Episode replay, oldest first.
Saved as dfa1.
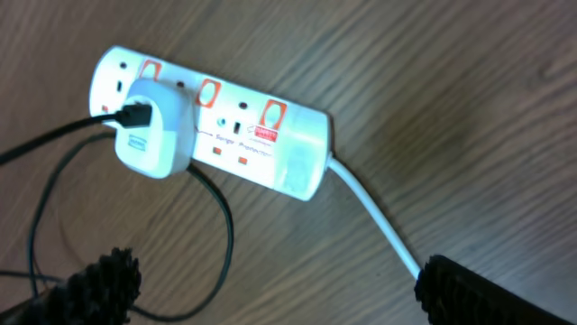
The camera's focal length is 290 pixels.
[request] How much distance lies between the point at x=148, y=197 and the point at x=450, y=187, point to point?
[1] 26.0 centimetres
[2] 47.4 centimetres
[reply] 1
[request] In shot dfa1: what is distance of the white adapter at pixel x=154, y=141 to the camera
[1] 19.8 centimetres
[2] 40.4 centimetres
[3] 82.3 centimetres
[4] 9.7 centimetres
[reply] 1
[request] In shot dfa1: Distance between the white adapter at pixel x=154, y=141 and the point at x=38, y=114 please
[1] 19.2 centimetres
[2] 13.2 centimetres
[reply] 1
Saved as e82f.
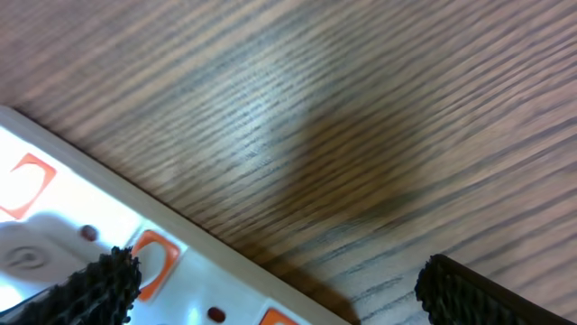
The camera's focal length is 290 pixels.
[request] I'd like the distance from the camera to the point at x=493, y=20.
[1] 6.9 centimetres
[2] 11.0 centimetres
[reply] 2
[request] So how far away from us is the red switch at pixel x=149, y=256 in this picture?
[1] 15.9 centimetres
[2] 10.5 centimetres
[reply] 2
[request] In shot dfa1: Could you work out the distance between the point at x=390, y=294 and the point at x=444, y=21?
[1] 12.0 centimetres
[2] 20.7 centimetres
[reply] 2
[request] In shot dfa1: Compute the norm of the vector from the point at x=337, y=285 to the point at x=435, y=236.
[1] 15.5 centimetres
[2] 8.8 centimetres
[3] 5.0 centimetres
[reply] 2
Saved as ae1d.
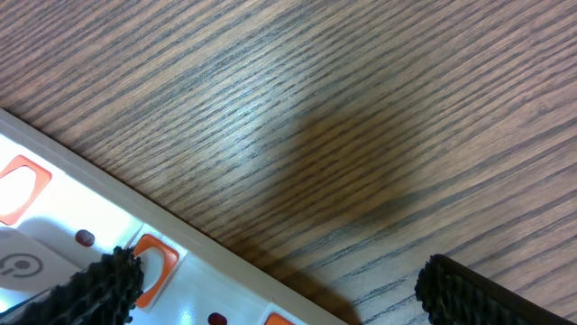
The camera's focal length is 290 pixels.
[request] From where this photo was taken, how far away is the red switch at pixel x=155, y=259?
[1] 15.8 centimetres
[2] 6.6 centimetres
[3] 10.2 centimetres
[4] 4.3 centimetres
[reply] 3
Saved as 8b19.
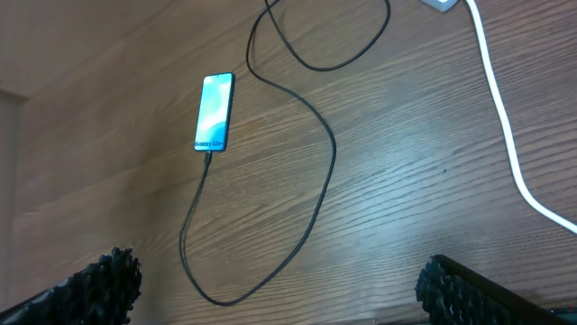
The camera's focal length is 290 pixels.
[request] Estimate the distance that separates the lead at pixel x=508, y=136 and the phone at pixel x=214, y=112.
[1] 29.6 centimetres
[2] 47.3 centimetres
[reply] 2
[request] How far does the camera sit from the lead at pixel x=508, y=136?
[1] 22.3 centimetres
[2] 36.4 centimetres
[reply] 2
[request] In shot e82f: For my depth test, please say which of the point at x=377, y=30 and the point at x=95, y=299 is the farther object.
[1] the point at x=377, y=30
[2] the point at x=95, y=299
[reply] 1
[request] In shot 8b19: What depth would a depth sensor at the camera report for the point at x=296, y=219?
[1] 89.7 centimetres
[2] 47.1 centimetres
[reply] 2
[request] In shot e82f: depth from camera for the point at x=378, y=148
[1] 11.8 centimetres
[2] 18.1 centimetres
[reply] 1
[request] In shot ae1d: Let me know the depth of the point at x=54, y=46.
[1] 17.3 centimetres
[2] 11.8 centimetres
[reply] 2
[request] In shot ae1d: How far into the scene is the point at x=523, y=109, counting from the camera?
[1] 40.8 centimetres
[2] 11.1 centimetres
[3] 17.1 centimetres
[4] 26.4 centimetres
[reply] 2
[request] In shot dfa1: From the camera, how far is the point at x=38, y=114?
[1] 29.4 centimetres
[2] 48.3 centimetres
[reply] 1
